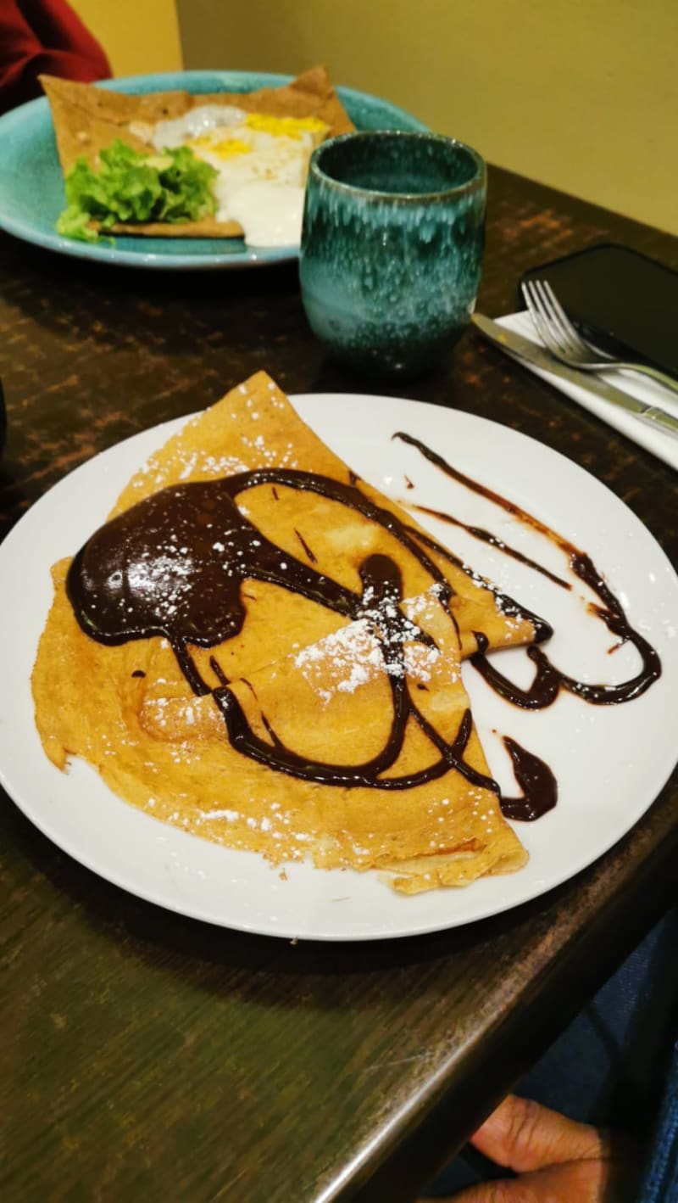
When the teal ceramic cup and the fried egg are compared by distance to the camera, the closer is the teal ceramic cup.
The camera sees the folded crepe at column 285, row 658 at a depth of 16 inches.
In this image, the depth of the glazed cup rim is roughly 20 inches.
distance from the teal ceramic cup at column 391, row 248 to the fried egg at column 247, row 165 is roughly 10 inches
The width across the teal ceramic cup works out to 3 inches.
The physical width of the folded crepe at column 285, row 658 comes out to 7 inches.
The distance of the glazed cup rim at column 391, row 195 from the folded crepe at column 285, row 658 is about 8 inches.
